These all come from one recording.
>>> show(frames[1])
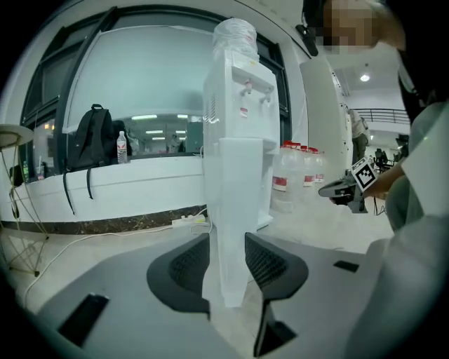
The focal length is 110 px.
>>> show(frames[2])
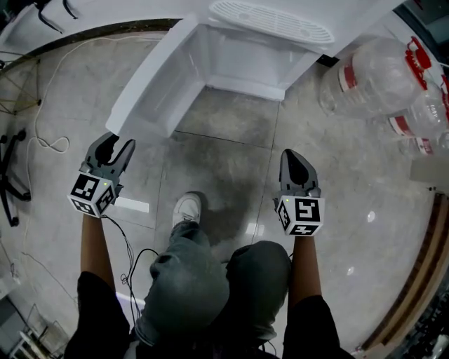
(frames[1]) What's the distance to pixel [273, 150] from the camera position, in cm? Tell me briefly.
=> 44.9 cm.
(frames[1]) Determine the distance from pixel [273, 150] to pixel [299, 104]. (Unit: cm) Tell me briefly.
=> Roughly 138.6 cm.
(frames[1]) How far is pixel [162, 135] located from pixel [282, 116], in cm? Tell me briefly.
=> 152.9 cm
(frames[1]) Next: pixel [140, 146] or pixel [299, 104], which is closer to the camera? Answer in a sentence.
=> Pixel [140, 146] is closer.
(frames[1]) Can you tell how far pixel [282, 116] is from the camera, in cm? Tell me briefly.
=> Maybe 128.0 cm.
